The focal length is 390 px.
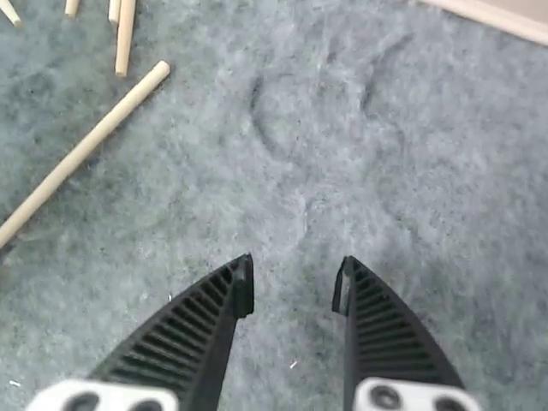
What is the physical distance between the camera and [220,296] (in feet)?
0.359

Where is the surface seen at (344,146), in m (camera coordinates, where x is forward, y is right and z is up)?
(0.158, 0.025, 0.024)

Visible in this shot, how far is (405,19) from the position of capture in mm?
166

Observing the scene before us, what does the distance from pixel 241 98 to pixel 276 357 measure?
0.347 ft

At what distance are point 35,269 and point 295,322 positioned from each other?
109 mm

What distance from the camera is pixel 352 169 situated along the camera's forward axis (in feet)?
0.511

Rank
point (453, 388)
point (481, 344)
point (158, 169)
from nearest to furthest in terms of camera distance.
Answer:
1. point (453, 388)
2. point (481, 344)
3. point (158, 169)

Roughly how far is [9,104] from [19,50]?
0.027 m

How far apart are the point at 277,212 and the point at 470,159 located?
0.259ft

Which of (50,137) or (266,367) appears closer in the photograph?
(266,367)

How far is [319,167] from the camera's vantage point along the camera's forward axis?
0.515 ft

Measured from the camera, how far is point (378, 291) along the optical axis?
4.40 inches

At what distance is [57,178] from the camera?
0.533ft

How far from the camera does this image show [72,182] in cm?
16.4

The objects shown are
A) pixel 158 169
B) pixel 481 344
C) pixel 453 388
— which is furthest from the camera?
pixel 158 169

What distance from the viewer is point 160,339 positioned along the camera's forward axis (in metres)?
0.092

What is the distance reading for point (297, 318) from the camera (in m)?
0.147

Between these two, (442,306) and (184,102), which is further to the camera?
(184,102)

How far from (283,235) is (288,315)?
31 mm

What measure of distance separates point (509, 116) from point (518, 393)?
10.4 cm

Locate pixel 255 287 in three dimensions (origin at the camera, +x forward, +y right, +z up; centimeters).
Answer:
(15.0, -1.1, -3.1)

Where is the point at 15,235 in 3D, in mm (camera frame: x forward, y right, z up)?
(162, -112, -12)
